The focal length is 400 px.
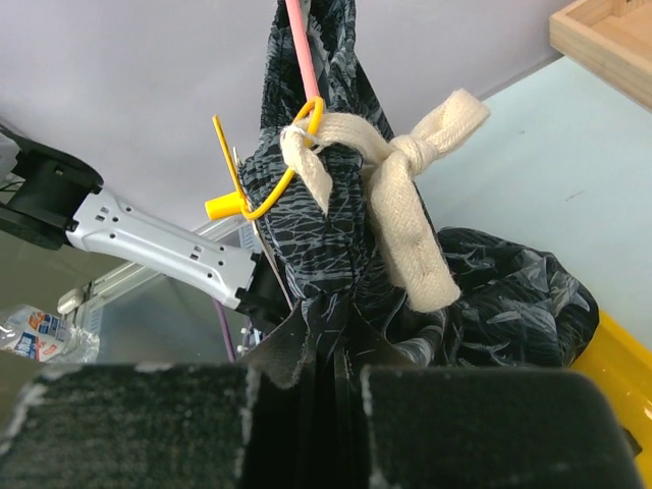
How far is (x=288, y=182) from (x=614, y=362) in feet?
1.364

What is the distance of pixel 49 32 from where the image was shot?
498 mm

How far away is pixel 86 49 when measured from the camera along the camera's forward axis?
52.2 cm

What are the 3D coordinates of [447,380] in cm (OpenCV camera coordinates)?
(1.0, 1.1, 3.4)

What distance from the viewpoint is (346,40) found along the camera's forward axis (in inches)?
5.80

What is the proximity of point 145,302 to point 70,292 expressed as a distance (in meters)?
0.228

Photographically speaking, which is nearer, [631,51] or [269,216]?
[269,216]

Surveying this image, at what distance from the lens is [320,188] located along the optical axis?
0.368 feet

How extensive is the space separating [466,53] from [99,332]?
2.805ft

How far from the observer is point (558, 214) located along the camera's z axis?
506mm

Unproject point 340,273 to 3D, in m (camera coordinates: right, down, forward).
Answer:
(0.003, 0.007, 0.109)

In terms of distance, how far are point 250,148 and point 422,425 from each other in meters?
0.707

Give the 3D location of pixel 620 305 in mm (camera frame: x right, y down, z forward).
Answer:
(311, 62, 422)

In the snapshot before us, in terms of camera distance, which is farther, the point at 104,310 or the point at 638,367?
the point at 104,310

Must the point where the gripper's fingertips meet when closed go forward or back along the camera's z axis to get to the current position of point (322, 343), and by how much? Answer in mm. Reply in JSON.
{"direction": "back", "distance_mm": 59}

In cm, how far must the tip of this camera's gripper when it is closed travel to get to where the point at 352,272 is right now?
4.2

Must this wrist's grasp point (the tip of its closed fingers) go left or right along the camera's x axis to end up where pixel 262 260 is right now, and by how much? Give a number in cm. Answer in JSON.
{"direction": "left", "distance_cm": 8.0}

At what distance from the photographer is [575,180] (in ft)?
1.709

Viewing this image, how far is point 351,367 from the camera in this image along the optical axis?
0.076 meters

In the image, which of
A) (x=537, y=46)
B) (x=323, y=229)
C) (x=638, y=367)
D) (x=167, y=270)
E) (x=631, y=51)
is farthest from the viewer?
(x=537, y=46)

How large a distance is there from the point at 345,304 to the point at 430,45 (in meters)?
0.651

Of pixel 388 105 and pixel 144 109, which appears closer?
pixel 144 109

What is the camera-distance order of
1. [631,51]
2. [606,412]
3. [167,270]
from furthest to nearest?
[631,51], [167,270], [606,412]

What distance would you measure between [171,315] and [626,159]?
2.423 feet

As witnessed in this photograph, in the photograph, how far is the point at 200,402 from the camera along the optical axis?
1.28 inches

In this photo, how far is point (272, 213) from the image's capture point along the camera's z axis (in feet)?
0.376

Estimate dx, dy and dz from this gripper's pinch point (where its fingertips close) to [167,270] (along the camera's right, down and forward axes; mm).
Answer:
(-182, 9, 296)
